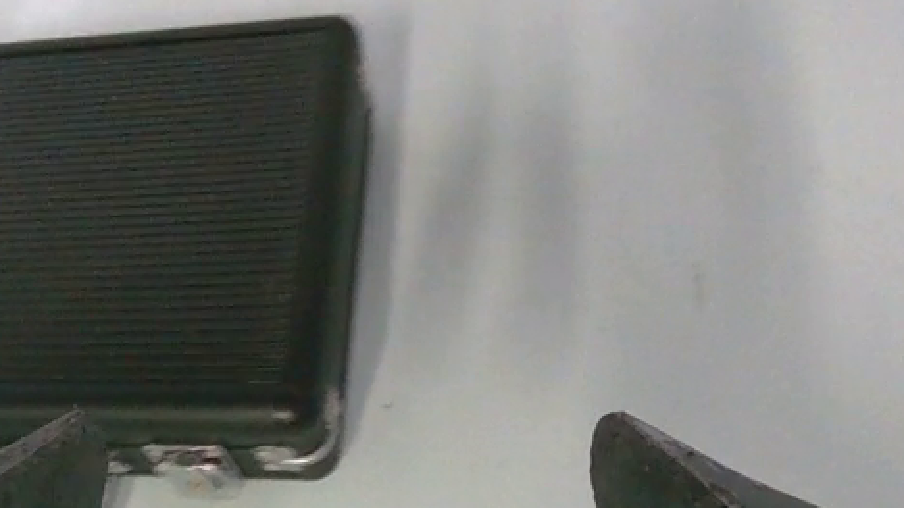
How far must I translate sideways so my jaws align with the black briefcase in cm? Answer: 12.7 cm left.
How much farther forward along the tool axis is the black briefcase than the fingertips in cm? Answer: Around 16.3 cm.
